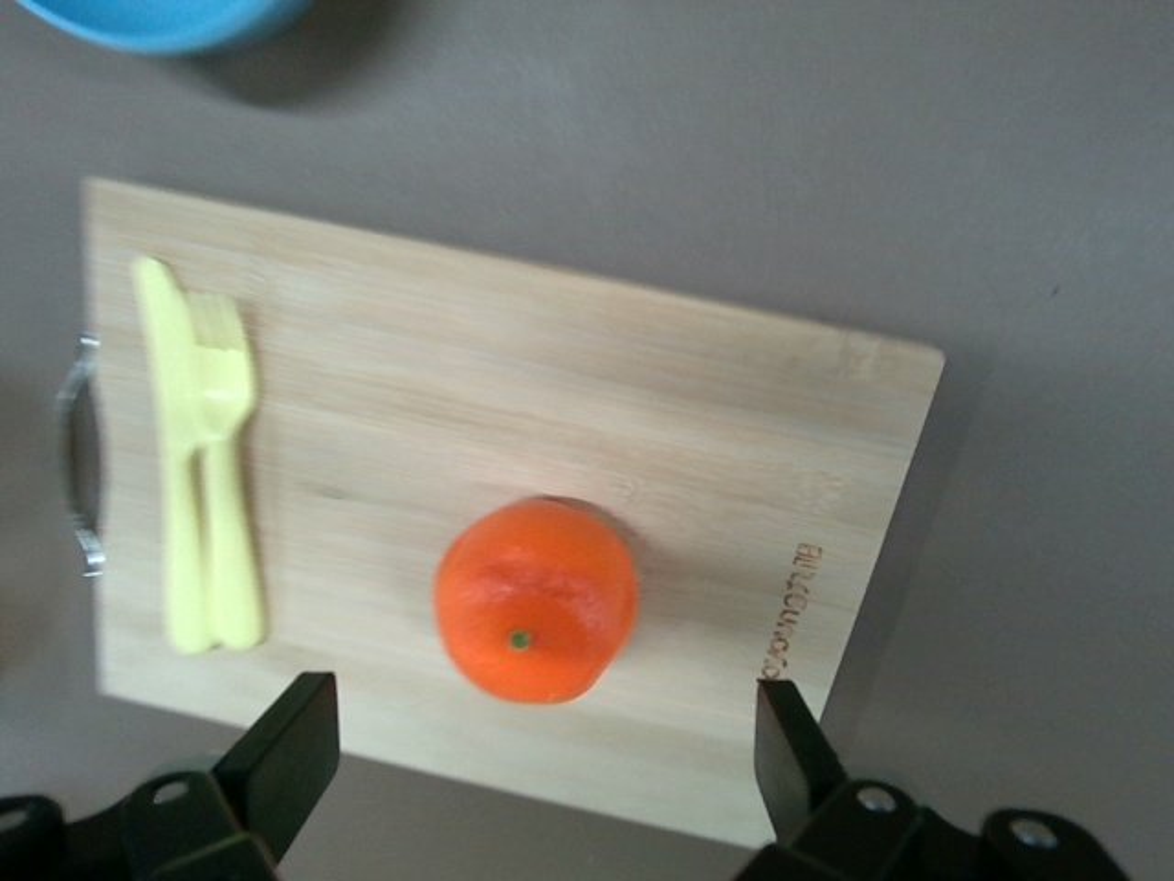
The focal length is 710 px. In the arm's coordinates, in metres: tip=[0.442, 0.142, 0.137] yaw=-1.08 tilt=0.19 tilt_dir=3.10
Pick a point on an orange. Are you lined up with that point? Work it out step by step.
Orange: pixel (536, 599)
Going straight down, the gripper lands at: (589, 557)
Error right in the picture ~ -0.016 m
Error up in the picture ~ -0.009 m
Picture right, in the arm's axes = (cos(yaw), sin(yaw)) = (cos(-1.08), sin(-1.08)) = (0.471, -0.882)
Picture up, in the arm's axes = (-sin(yaw), cos(yaw)) = (0.882, 0.471)
Move = error right * picture right + error up * picture up = -0.016 * (0.471, -0.882) + (-0.009) * (0.882, 0.471) = (-0.015, 0.010) m
Goal = tip + move = (0.442, 0.142) + (-0.015, 0.010) = (0.427, 0.152) m
Length of the move = sqrt((-0.015)**2 + 0.010**2) = 0.018 m
Lined up (within 0.02 m)? 0.018 < 0.02, so yes
